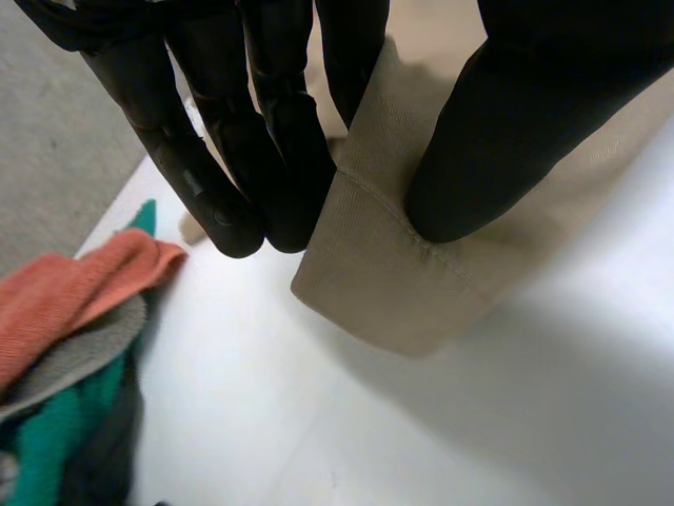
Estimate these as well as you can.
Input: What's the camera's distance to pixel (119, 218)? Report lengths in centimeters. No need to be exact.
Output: 53 centimeters
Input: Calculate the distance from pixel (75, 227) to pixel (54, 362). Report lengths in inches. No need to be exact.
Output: 15 inches
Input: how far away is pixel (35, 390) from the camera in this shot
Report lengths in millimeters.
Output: 247 millimeters
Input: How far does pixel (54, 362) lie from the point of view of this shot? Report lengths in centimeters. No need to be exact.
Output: 26 centimeters
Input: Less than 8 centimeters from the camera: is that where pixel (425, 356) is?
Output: nope
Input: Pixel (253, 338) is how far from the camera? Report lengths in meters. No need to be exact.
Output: 0.25 meters
